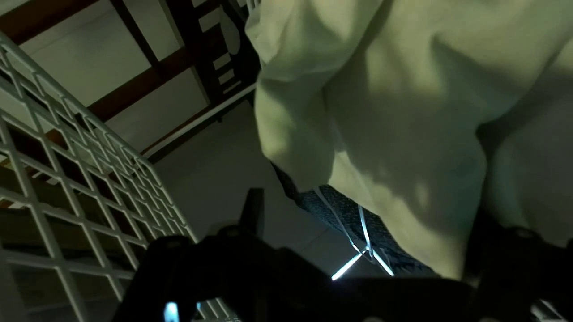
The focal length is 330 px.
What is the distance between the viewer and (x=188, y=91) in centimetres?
137.9

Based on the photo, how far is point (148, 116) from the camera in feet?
4.51

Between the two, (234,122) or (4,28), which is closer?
(4,28)

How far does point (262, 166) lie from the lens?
1.62 m

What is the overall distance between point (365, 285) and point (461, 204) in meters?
0.06

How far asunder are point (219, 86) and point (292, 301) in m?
1.37

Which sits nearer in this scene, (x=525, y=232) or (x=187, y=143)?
(x=525, y=232)

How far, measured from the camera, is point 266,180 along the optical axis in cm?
160.7

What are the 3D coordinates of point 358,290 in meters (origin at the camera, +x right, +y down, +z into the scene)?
(0.018, 0.033, 0.085)

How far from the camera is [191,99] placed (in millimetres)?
1435

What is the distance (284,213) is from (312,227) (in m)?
0.14

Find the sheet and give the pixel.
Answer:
(403, 112)

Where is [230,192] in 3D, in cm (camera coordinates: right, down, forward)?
(-28.2, 14.7, 158.8)

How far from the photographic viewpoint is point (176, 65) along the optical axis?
3.868 feet

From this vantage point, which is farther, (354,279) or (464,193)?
(464,193)

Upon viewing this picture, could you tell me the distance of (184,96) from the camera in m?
1.39

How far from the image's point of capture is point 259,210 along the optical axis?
0.441ft

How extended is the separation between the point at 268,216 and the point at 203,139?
499 mm
